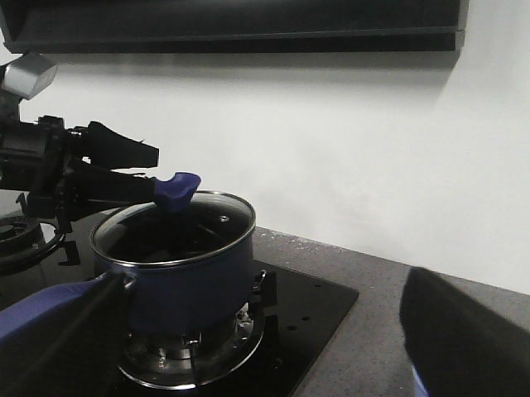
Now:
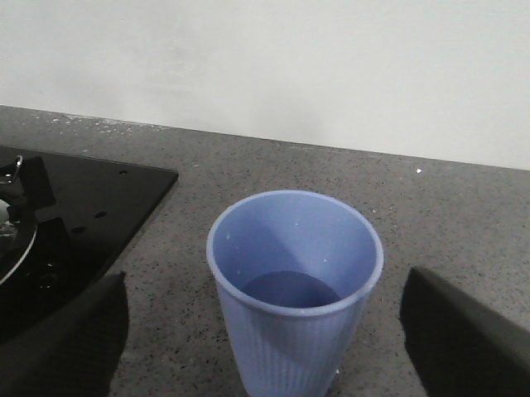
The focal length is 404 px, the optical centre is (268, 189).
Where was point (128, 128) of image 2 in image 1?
[316, 247]
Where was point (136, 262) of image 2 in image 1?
[333, 361]
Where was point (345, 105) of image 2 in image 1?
[509, 252]
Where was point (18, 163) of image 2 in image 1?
[263, 275]
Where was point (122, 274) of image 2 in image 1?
[324, 369]
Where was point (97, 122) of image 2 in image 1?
[293, 240]
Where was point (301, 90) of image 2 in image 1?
[467, 235]
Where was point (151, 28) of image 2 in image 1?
[347, 180]
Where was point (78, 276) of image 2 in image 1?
[295, 364]
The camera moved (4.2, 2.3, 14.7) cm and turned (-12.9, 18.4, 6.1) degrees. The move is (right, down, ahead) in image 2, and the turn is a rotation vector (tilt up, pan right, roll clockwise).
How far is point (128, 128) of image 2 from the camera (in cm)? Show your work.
Same point in image 1: (316, 247)
Lens distortion: small
Without the rotation = (316, 247) rotated by (12.9, -18.4, -6.1) degrees = (186, 157)
Shift in x = 186 − 128 = 58 px
Pixels from centre = 186 − 268 = -82 px
Depth = (focal length × move right − pixels from centre × move ahead) / shift = (404 × 4.2 − (-82) × 14.7) / 58 = (1696.8 − (-1205.4)) / 58 = 2902.2 / 58 = 50.0 cm
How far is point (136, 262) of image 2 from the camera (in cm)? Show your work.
Same point in image 1: (333, 361)
Lens distortion: small
Without the rotation = (333, 361) rotated by (12.9, -18.4, -6.1) degrees = (214, 260)
Shift in x = 214 − 136 = 78 px
Pixels from centre = 214 − 268 = -54 px
Depth = (focal length × move right − pixels from centre × move ahead) / shift = (404 × 4.2 − (-54) × 14.7) / 78 = (1696.8 − (-793.8)) / 78 = 2490.6 / 78 = 31.9 cm
